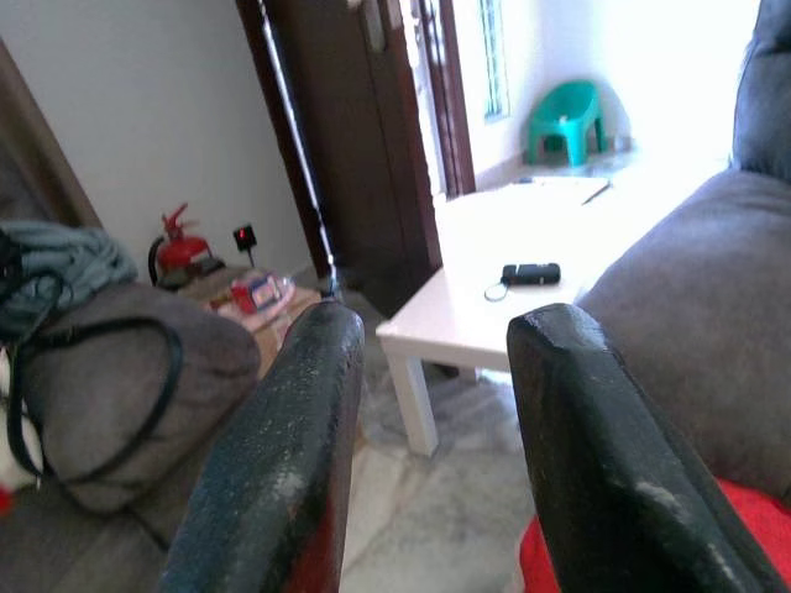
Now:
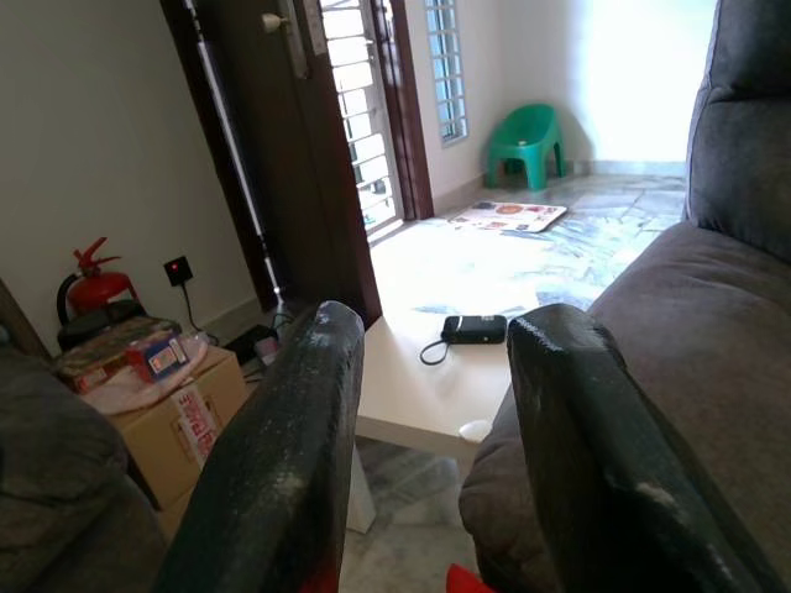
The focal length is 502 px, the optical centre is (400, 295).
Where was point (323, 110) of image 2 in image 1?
[396, 80]
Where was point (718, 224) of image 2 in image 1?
[760, 165]
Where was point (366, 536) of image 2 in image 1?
[431, 460]
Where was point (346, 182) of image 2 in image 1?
[416, 146]
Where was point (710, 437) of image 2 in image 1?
[748, 307]
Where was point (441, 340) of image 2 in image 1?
[501, 282]
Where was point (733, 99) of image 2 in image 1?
[775, 51]
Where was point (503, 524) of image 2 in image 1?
hidden
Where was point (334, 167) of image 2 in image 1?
[404, 134]
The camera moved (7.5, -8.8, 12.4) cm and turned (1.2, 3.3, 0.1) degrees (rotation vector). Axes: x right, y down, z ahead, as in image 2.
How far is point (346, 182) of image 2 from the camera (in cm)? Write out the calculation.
Same point in image 1: (416, 146)
Lens distortion: small
With the camera's turn undone = (416, 146) rotated by (-1.2, -3.3, -0.1) degrees = (387, 157)
Disparity in x = 387 - 346 = 41 px
Pixels from centre = 387 - 400 = -13 px
Depth = (focal length * move right - pixels from centre * move ahead) / disparity = (502 * 7.5 - (-13) * 12.4) / 41 = (3765 - (-161.2)) / 41 = 3926.2 / 41 = 95.8 cm
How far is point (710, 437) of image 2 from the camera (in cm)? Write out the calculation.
Same point in image 1: (748, 307)
Lens distortion: small
With the camera's turn undone = (748, 307) rotated by (-1.2, -3.3, -0.1) degrees = (707, 316)
Disparity in y = 316 - 437 = -121 px
Pixels from centre = 316 - 295 = 21 px
Depth = (focal length * move down - pixels from centre * move ahead) / disparity = (502 * (-8.8) - 21 * 12.4) / (-121) = (-4417.6 - 260.4) / (-121) = -4678 / (-121) = 38.7 cm
